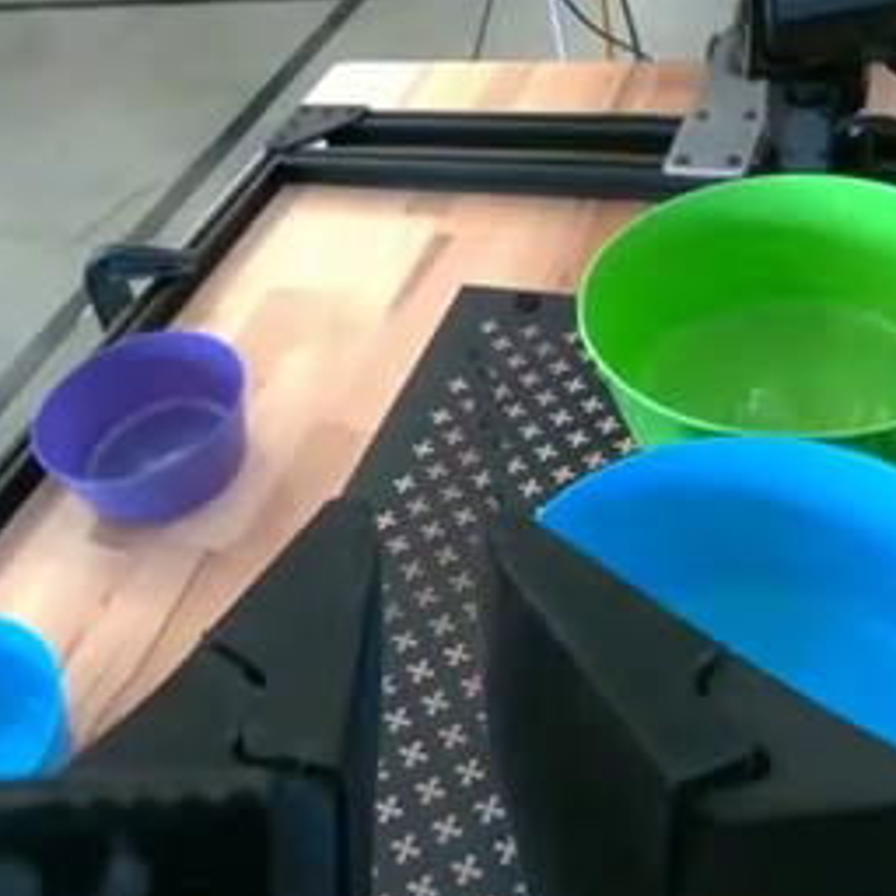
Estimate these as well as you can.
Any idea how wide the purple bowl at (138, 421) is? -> The purple bowl at (138, 421) is roughly 11.8 centimeters across.
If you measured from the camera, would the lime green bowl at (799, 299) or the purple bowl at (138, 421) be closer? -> Out of the lime green bowl at (799, 299) and the purple bowl at (138, 421), closest to the camera is the lime green bowl.
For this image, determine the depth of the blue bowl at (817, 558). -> From the lens, the blue bowl at (817, 558) is about 28.5 centimeters away.
